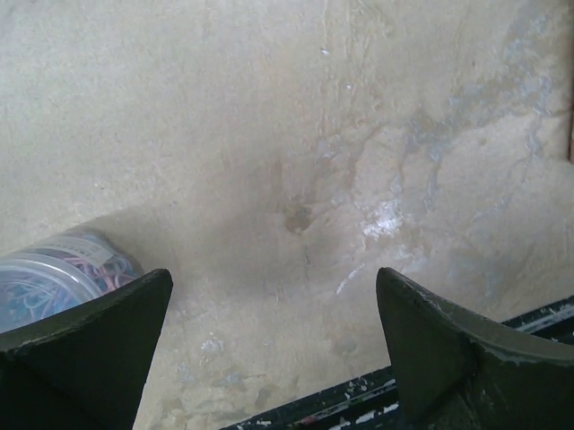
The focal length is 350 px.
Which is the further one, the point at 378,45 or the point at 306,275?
the point at 306,275

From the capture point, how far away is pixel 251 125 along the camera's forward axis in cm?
17.1

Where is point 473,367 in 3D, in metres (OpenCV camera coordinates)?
(0.038, 0.031, 0.072)

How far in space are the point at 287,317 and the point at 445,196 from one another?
0.109 metres

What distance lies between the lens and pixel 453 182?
186 mm

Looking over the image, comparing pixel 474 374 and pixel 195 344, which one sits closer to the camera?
pixel 474 374

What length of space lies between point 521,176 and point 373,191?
0.273ft

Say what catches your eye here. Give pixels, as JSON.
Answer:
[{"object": "clear jar", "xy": [56, 273]}]

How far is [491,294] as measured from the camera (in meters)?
0.203

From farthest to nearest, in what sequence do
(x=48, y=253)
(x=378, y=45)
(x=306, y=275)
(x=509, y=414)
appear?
(x=306, y=275)
(x=378, y=45)
(x=48, y=253)
(x=509, y=414)

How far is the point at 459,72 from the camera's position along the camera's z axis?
0.571 feet

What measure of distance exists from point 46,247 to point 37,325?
0.071 m

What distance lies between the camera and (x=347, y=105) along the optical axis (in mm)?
173

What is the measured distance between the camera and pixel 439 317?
0.090m

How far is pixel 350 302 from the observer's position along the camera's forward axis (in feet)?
0.643

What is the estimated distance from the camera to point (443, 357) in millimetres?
85

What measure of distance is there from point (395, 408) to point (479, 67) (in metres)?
0.198

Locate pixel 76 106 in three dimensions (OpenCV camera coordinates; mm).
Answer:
(-101, -53, 163)
